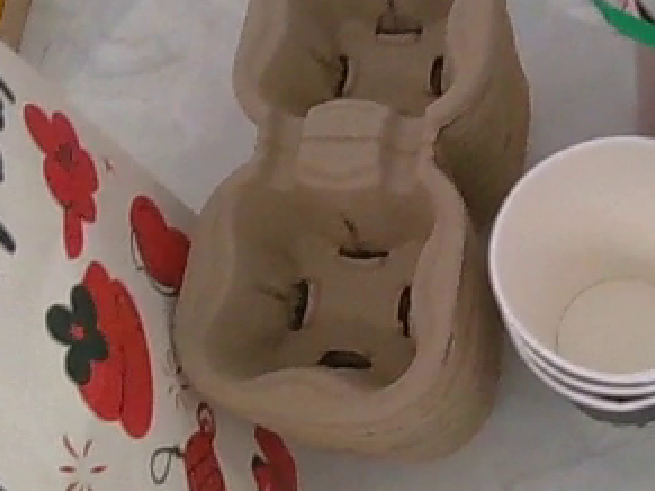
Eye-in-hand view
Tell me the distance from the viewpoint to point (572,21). 0.496 meters.
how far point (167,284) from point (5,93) 0.101 meters.
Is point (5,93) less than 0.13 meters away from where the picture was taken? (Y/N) N.
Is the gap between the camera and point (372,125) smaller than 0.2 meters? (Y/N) N.
